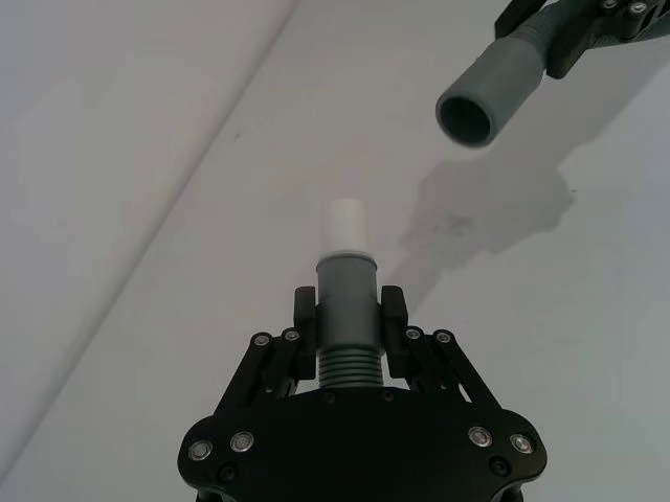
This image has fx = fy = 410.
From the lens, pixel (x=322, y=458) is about 9.4 centimeters away.
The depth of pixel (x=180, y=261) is 38.5 centimeters.
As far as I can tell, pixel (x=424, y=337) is 14.6 centimeters from the camera.
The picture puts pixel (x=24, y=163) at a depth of 32.1 centimeters.
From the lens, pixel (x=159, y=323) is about 34.4 centimeters away.
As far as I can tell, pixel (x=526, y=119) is 31.3 centimeters from the camera.
